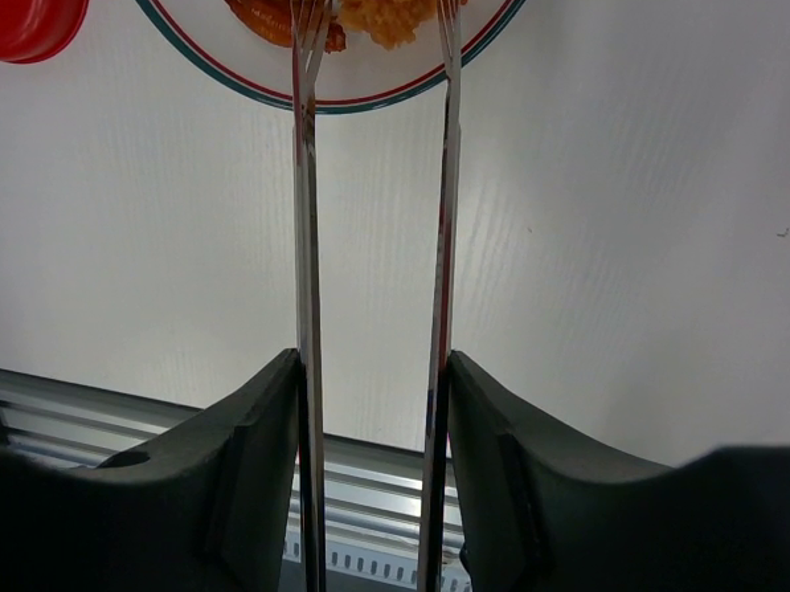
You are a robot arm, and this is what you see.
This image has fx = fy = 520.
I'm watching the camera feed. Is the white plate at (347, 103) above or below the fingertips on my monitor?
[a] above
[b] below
a

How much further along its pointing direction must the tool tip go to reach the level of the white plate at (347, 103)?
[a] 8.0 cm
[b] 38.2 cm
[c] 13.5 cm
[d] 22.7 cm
c

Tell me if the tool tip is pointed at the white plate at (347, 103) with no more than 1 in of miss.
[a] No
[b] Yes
b

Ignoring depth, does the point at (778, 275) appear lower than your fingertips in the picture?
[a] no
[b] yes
a

